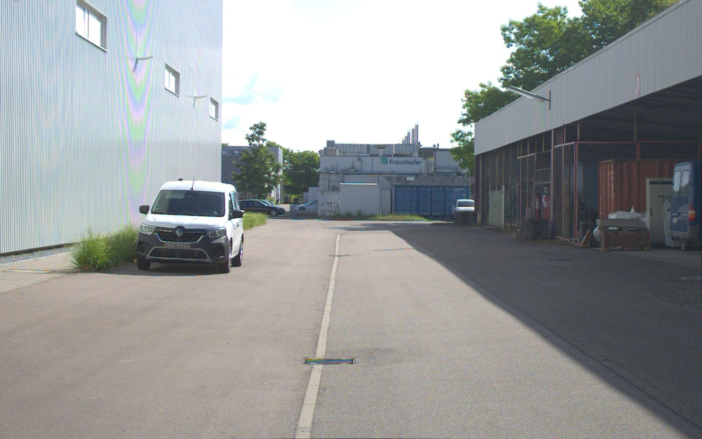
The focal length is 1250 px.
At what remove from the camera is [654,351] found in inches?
477

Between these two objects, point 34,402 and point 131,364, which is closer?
point 34,402

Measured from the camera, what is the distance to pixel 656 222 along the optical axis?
110ft

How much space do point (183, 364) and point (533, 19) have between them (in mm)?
69776

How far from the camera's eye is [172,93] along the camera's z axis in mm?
47780

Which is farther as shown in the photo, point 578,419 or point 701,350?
point 701,350

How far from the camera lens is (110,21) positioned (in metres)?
36.5

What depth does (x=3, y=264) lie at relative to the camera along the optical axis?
23.8m

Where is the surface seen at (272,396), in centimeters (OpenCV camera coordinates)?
(-61, 144, 999)

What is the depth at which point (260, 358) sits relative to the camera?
40.1ft

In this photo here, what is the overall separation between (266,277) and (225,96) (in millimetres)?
43527

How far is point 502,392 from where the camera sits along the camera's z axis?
9992mm

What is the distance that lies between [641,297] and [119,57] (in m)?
22.2

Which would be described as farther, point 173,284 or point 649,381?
point 173,284

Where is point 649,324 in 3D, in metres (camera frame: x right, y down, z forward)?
(3.51, 1.27, 14.64)

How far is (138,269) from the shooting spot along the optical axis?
80.1 feet

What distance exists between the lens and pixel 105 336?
1352 centimetres

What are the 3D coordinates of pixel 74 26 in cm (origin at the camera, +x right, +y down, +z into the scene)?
(-682, -464, 3113)

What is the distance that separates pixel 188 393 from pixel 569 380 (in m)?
3.16

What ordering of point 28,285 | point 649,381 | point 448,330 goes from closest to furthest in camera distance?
1. point 649,381
2. point 448,330
3. point 28,285

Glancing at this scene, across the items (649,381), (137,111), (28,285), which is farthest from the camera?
(137,111)

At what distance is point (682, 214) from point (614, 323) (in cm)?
1781

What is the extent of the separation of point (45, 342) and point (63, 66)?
18421 mm
